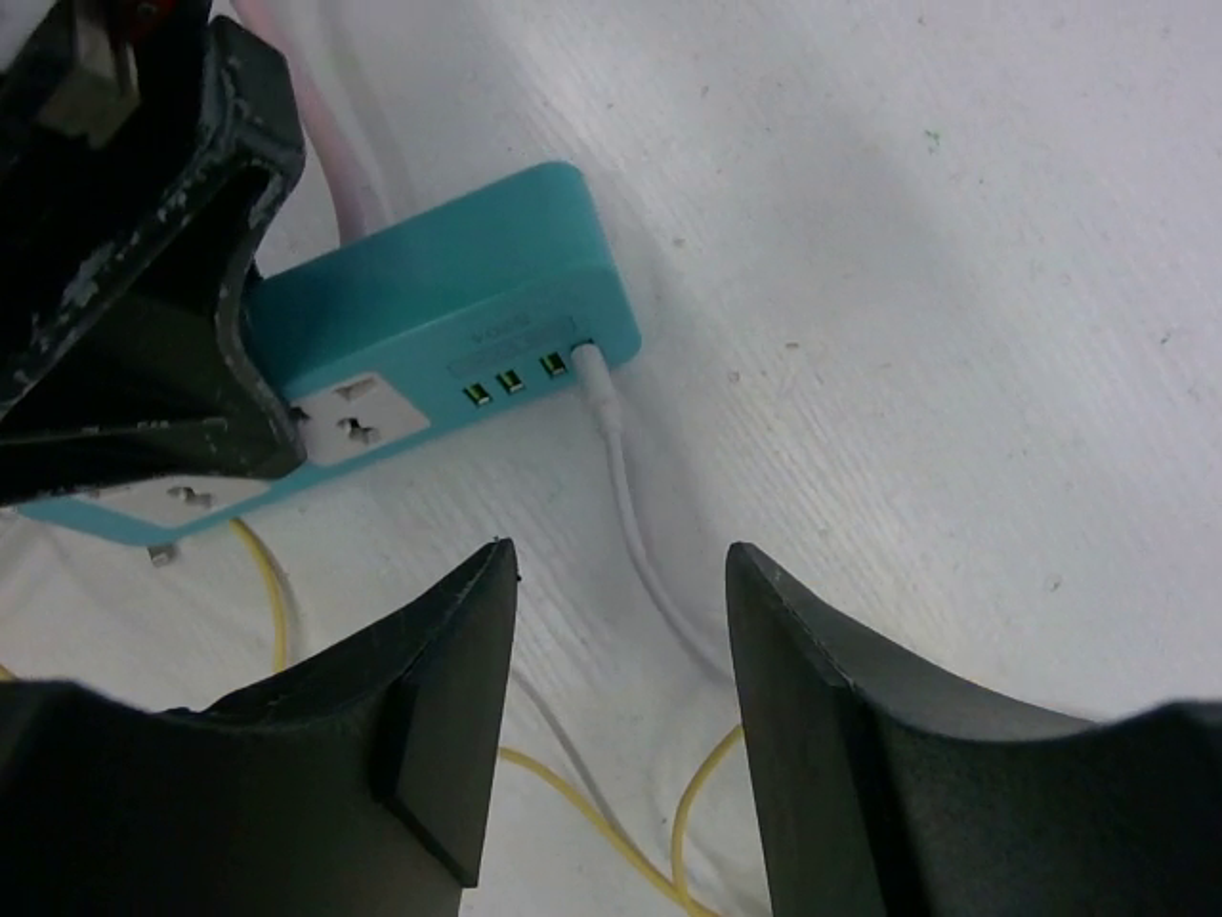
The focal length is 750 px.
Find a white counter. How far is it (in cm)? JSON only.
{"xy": [955, 383], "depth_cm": 21.4}
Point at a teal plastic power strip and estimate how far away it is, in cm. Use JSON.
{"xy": [449, 316], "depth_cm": 16.5}
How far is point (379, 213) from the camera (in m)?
0.223
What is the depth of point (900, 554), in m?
0.217
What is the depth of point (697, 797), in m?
0.224
